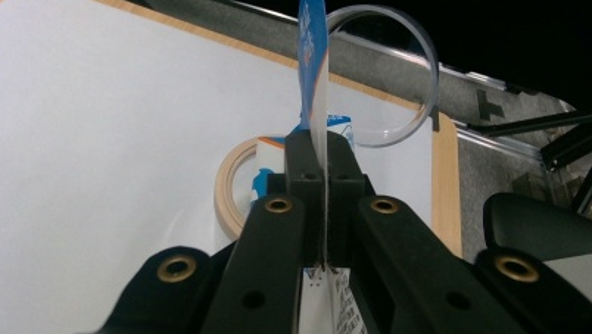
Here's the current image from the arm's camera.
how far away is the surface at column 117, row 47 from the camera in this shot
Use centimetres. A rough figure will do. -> 34 cm
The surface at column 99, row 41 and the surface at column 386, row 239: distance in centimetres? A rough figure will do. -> 39 cm
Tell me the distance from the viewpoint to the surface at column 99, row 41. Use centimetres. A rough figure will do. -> 34 cm
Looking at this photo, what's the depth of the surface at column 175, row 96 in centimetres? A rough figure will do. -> 32 cm
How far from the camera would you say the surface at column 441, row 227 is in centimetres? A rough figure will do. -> 33 cm
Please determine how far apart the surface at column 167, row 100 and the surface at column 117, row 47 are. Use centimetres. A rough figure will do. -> 9 cm
